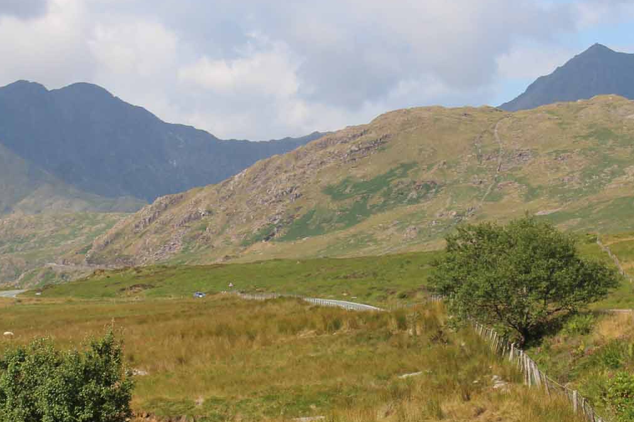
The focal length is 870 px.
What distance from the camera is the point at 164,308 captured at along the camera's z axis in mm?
72414

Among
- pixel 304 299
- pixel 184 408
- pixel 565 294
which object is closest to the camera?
pixel 184 408

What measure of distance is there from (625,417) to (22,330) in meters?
37.1

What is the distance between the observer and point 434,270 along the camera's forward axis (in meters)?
46.9

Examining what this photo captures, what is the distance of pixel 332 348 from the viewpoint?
35.1m

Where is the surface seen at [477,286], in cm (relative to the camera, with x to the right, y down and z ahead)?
(691, 324, 3655)

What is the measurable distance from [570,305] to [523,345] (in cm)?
312

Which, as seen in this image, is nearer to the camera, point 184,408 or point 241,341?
point 184,408

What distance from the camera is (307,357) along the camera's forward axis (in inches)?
1278

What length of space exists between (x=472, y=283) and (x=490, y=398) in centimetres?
1501

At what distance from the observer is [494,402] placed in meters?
21.8

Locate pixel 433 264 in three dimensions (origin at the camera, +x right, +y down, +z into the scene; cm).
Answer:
(637, 292, 4666)

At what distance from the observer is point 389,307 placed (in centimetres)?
6781

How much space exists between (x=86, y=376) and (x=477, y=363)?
60.4 feet

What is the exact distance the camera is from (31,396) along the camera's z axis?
41.0 feet

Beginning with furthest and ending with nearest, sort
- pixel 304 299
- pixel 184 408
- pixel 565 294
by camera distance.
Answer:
pixel 304 299, pixel 565 294, pixel 184 408

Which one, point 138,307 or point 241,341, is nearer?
point 241,341

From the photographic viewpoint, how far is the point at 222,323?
43.4m

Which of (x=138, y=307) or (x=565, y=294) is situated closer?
(x=565, y=294)

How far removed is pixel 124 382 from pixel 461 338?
997 inches

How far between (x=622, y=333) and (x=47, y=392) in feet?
70.1

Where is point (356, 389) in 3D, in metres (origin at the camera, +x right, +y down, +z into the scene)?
(1.20, 5.39, 25.64)

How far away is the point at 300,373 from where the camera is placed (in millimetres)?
28772
